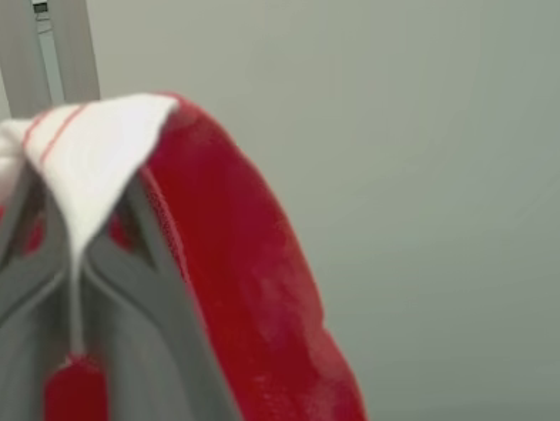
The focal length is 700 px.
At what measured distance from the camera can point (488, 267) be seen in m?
0.755

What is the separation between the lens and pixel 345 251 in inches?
28.34

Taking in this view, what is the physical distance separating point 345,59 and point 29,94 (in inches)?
10.59

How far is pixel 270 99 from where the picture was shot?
0.624 m

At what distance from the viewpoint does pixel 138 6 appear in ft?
1.834

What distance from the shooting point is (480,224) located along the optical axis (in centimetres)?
72.9

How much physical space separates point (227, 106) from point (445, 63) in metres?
0.180

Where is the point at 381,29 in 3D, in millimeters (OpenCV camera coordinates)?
(81, -148, 611)

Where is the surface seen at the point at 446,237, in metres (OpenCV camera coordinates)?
(0.145, 0.022, 0.730)

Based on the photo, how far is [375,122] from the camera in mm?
654

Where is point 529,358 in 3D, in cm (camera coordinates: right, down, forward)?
(23.4, 14.1, 82.3)

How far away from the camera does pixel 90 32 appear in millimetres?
562

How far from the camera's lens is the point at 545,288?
2.558 feet

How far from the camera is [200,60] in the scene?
594 millimetres

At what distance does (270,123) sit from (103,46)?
16.1 cm
